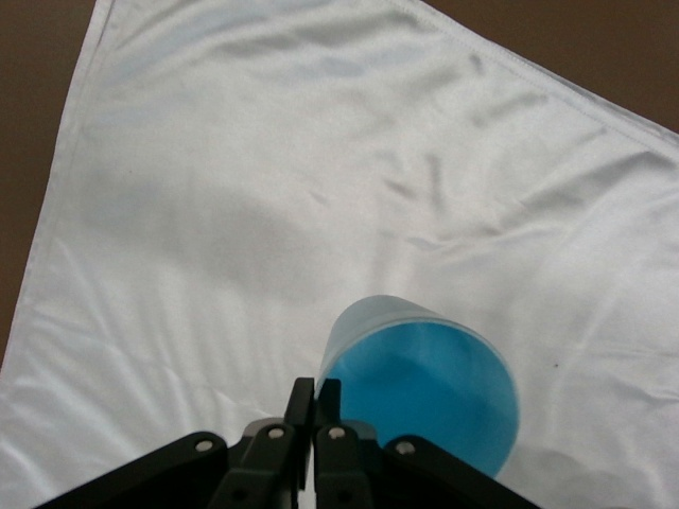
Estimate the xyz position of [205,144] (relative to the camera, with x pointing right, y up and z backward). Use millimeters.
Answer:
(-103, 86, -307)

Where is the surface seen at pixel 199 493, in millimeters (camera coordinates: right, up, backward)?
(-38, -63, -109)

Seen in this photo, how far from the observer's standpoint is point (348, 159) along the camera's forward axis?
31.2 centimetres

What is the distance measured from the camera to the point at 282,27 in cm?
28.8

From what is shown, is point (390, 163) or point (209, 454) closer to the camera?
point (209, 454)

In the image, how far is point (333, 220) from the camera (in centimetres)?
32.3

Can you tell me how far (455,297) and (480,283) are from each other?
0.075 ft

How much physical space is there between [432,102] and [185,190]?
7.79 inches

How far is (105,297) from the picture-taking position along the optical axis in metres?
0.33

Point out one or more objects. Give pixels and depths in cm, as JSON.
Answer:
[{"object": "cloth", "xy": [211, 211], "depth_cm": 31.9}, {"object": "blue cup", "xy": [424, 391], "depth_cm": 21.6}]

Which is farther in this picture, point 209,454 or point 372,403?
point 372,403

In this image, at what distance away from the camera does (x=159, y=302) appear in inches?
13.18

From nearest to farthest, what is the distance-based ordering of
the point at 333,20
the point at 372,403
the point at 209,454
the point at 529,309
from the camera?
the point at 209,454, the point at 372,403, the point at 333,20, the point at 529,309

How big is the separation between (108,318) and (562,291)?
0.38 m

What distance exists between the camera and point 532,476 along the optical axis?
386 millimetres

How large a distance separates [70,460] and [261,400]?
185mm

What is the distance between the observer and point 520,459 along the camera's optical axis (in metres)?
0.38

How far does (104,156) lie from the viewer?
307 millimetres
